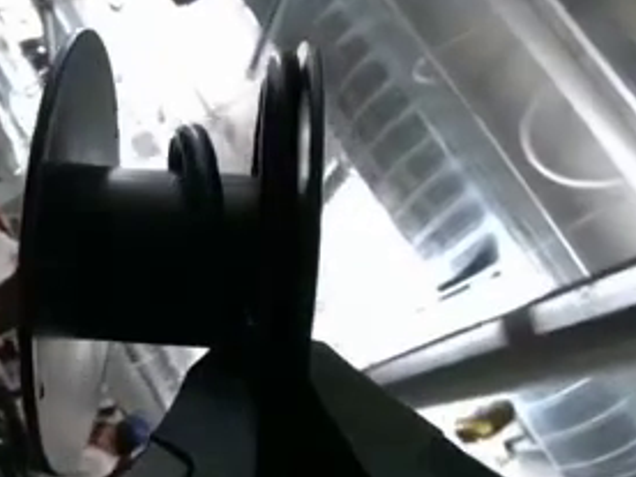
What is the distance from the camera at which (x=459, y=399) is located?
2717 millimetres

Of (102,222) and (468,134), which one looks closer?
(102,222)

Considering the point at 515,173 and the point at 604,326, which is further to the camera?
the point at 515,173

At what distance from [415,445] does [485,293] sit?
2.966 meters

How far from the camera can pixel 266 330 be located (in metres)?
0.098

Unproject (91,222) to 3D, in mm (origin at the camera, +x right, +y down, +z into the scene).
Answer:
(-33, -2, 104)

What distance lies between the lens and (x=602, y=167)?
2.642 m

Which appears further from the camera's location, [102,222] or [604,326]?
[604,326]

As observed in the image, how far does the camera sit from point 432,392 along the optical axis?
284.9 cm

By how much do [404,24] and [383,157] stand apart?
0.522 m

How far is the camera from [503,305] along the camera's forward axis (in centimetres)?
291.3

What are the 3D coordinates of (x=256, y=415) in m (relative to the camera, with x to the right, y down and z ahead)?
(-0.007, 0.019, 0.079)

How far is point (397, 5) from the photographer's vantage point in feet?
9.925

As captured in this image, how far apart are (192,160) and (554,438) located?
3.128m

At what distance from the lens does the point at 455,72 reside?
2.975 meters

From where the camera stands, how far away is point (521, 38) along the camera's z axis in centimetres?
259.2

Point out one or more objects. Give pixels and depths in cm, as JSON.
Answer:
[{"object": "reel", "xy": [282, 323], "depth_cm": 9.7}]

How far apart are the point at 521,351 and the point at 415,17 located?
4.825 feet
